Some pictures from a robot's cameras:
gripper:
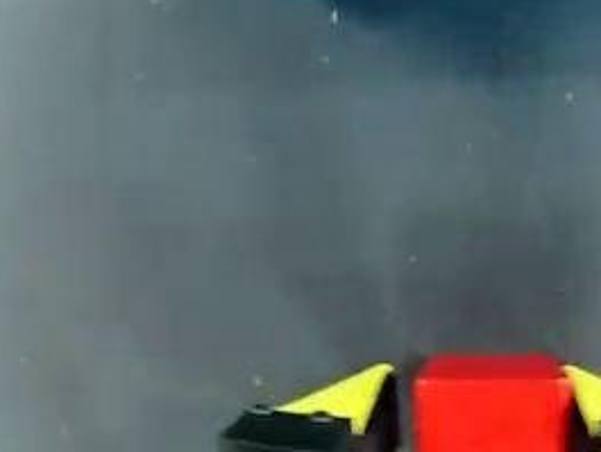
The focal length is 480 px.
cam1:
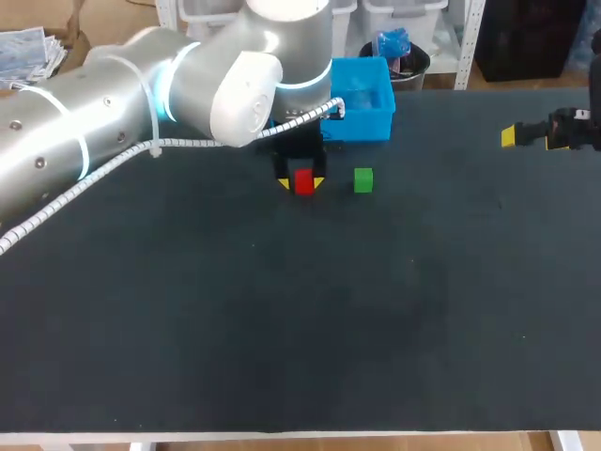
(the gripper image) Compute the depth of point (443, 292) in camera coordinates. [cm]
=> 11.1 centimetres
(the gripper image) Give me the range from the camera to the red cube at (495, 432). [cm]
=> 7.9 centimetres
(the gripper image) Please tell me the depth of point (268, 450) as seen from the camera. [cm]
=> 7.8 centimetres
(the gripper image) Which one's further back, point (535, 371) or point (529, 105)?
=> point (529, 105)
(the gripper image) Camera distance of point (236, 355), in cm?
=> 12.7 centimetres
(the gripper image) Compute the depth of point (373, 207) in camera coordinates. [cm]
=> 11.8 centimetres
